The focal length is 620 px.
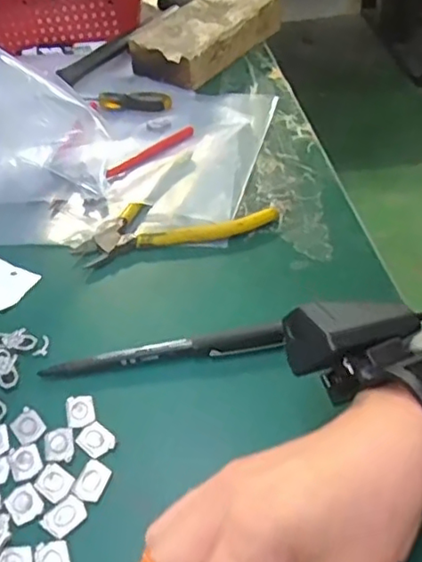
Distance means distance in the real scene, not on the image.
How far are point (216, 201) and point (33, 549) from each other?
0.291 m

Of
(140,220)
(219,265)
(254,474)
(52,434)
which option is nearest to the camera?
(254,474)

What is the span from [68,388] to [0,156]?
10.61 inches

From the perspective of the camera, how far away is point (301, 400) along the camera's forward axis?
34.7cm

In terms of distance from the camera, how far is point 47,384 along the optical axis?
1.242 feet

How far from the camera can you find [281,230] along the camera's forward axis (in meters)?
0.474

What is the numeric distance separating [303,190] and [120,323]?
0.627 feet

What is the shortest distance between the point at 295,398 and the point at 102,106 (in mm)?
384

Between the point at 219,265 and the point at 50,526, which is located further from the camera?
the point at 219,265

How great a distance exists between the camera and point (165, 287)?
439 mm

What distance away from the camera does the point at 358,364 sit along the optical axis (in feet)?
1.013

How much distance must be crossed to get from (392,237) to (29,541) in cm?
157.4

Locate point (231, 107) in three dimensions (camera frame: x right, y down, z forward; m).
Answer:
(0.021, -0.173, 0.605)

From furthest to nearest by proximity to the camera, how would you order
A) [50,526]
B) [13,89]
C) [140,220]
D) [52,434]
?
[13,89]
[140,220]
[52,434]
[50,526]

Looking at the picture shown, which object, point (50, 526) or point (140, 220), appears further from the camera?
point (140, 220)

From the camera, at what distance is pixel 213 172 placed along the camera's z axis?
0.528 m

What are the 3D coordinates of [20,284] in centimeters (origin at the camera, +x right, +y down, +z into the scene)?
(-13.9, 0.2, 44.7)

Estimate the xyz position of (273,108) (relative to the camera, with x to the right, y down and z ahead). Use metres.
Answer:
(0.062, -0.169, 0.598)

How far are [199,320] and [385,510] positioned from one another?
19.4 centimetres

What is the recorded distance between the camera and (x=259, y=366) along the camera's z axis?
374 mm

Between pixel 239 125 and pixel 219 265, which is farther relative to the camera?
pixel 239 125

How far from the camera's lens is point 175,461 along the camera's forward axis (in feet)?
1.129

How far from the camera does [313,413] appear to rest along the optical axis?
0.338 metres
